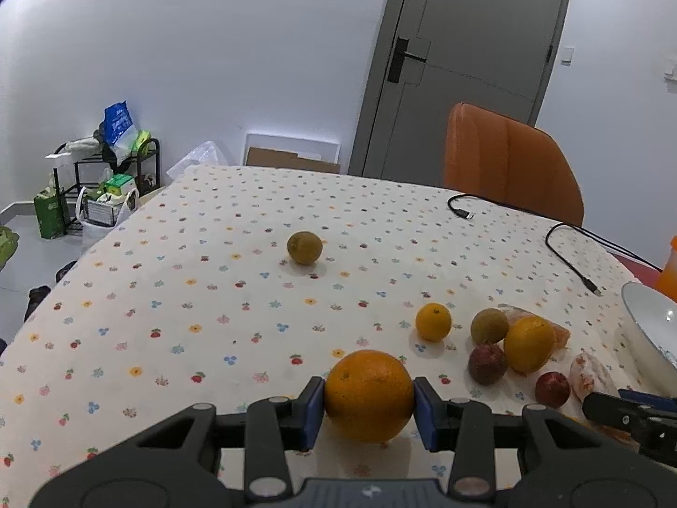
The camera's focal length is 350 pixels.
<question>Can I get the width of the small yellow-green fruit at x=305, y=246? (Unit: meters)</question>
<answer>0.026</answer>
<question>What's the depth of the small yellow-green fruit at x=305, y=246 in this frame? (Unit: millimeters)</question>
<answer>262</answer>
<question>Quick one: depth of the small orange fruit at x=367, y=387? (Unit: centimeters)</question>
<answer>12.8</answer>
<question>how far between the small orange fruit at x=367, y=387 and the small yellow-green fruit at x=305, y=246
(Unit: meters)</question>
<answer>0.161</answer>
